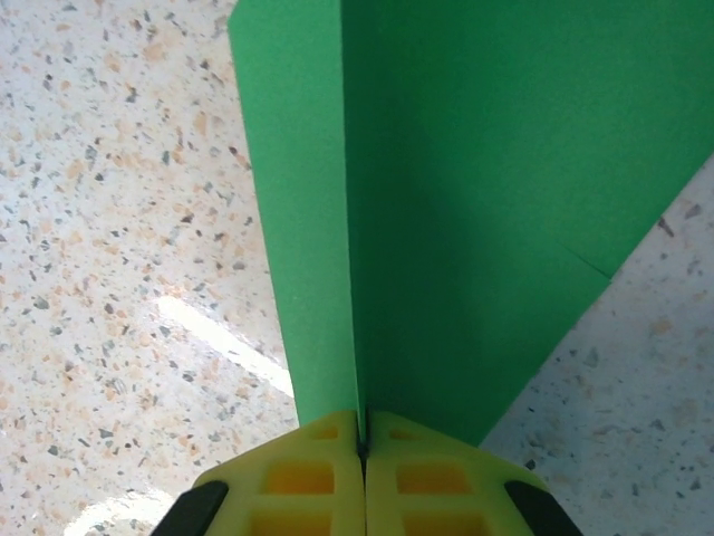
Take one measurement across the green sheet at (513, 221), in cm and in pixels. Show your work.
True span ≈ 8.0 cm
Opposite edges: (262, 221), (654, 221)
Apparent span = 654 - 262 = 392 px
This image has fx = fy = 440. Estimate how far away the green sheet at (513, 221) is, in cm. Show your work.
Distance = focal length * true span / apparent span = 440 * 8.0 / 392 = 9.0 cm
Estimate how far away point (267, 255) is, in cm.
10.0
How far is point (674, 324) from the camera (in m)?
0.084
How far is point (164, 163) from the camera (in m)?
0.103
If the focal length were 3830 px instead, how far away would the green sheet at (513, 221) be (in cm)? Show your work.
Distance = focal length * true span / apparent span = 3830 * 8.0 / 392 = 78.2 cm
